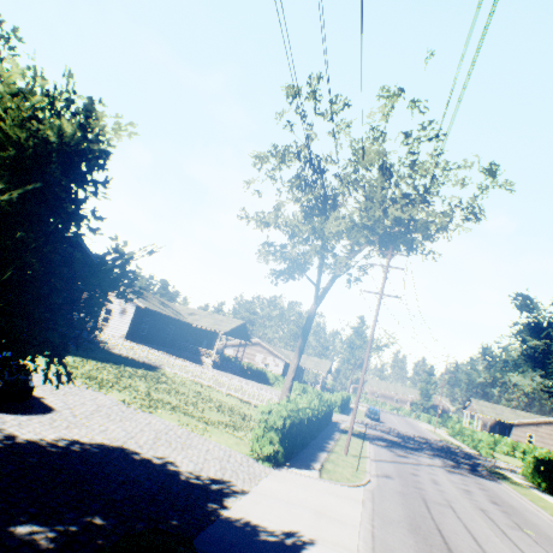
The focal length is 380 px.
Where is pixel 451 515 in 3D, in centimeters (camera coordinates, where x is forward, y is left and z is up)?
(1378, -659, -896)

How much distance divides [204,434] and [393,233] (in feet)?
66.5

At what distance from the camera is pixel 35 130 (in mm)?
4992

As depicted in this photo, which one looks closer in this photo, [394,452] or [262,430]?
[262,430]

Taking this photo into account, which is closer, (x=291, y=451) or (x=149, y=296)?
(x=291, y=451)

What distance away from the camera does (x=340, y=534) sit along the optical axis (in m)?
9.45

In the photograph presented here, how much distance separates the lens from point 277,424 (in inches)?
563

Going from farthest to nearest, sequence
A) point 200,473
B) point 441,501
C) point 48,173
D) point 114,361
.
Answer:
1. point 114,361
2. point 441,501
3. point 200,473
4. point 48,173

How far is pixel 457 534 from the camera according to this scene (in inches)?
462

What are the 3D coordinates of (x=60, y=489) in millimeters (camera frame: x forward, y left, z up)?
(7880, 4225, -4239)

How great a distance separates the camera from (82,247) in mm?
25834

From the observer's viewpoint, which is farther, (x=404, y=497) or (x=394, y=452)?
(x=394, y=452)

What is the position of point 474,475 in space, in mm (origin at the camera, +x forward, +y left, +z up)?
(24755, -13402, -13458)

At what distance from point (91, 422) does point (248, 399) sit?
17.5 m

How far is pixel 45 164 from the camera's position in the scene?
17.8 ft

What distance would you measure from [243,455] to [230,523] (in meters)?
5.99

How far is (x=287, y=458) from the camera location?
623 inches

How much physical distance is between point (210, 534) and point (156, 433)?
6260 mm

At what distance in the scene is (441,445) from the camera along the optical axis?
129ft

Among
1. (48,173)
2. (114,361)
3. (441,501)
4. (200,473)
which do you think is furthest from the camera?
(114,361)

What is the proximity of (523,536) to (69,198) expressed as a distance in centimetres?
1776

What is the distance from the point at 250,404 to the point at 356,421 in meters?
16.7

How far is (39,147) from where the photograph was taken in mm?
5047
